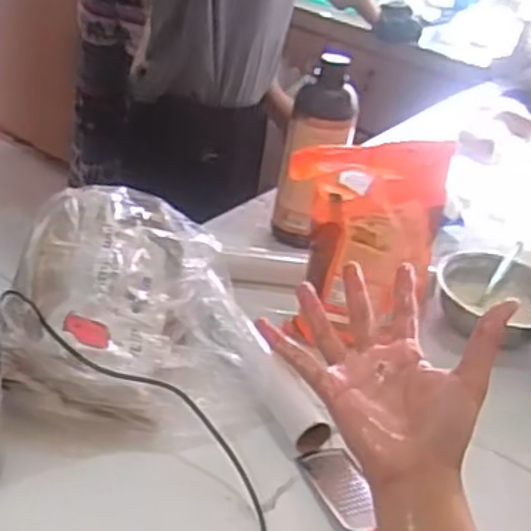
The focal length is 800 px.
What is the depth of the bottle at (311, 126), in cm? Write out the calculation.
Opposite edges: (335, 53), (297, 246)
True span: about 26.6 cm
Span in pixels = sqrt((335 - 297)^2 + (246 - 53)^2) = 197 px
Distance from the camera = focal length * true span / span in pixels = 800 * 26.6 / 197 = 108.0 cm
